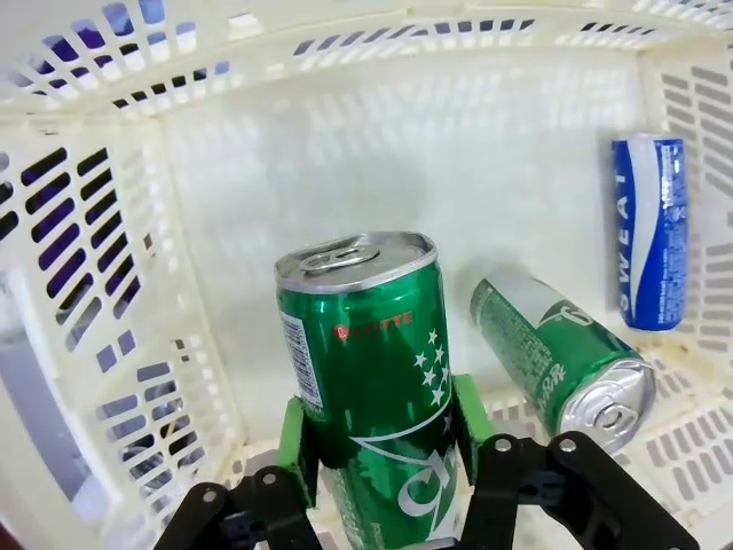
Query: Depth-wise, which is further back, the blue can @ (651, 230) or the slotted wall @ (79, 252)?
Result: the blue can
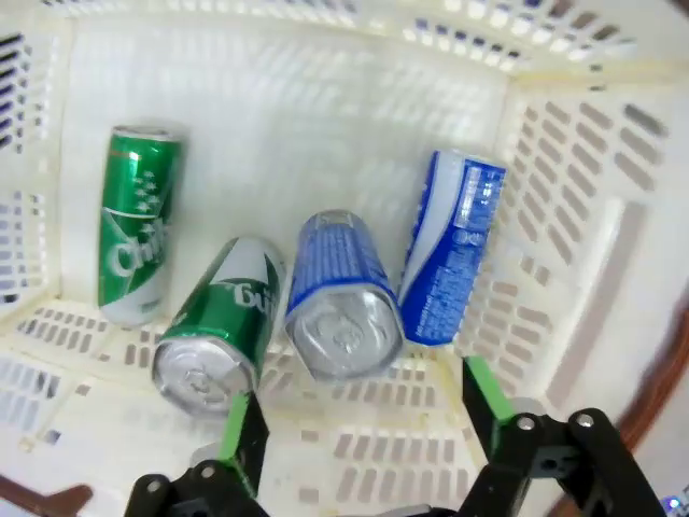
Query: Depth-wise, which is further back, the blue can @ (339, 294) or the blue-and-white can @ (452, 246)?
Result: the blue-and-white can
